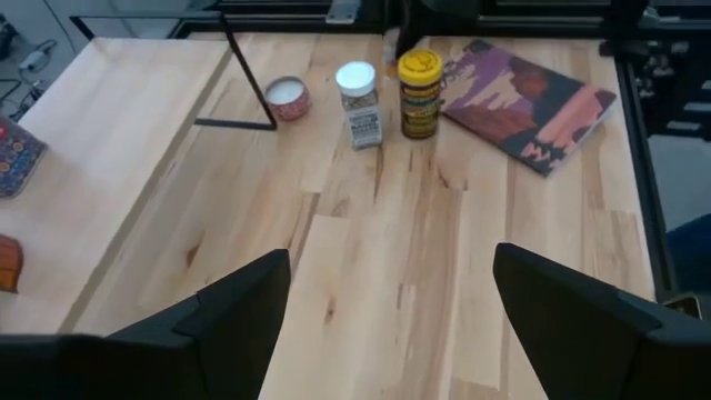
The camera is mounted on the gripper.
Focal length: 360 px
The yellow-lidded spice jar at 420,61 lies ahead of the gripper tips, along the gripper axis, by 33.0 centimetres.
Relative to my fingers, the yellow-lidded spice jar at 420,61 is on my right.
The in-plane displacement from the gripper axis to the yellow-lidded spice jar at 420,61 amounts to 5.7 centimetres right and 6.7 centimetres up.
